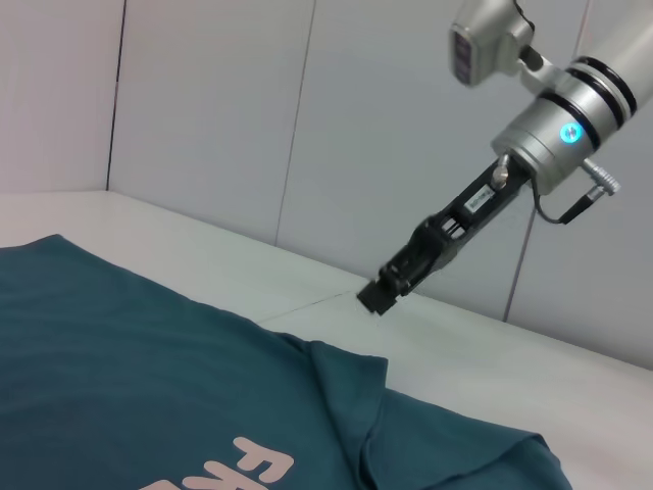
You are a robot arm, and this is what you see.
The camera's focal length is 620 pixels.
Report the depth value at pixel (274, 204). (in inches)
Answer:
40.7 in or so.
depth from camera for pixel (194, 74)
(in inches)
Answer:
Close to 42.5 in.
Give the depth of pixel (23, 93) relative to the camera. (in inches)
Answer:
Maybe 39.8 in.
